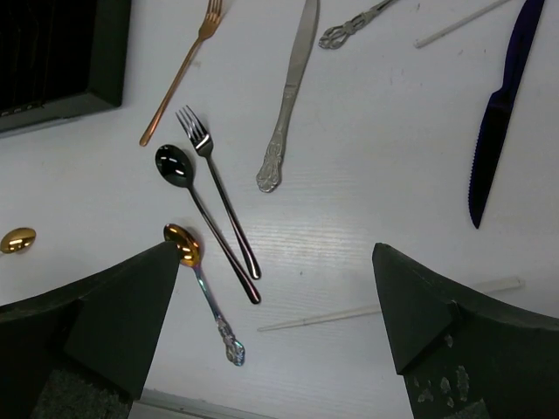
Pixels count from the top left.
If a person described the thin pale stick at column 513, row 283 as being to the left of the spoon at column 173, row 233 here, did they get it right? -> no
Stitching this image onto the left end of a panorama, would the spoon at column 173, row 233 sit nearer the stitch line than the far edge? -> no
From which side should air be blown at the thin pale stick at column 513, row 283 to move it away from the photo's middle, right or left? -> left
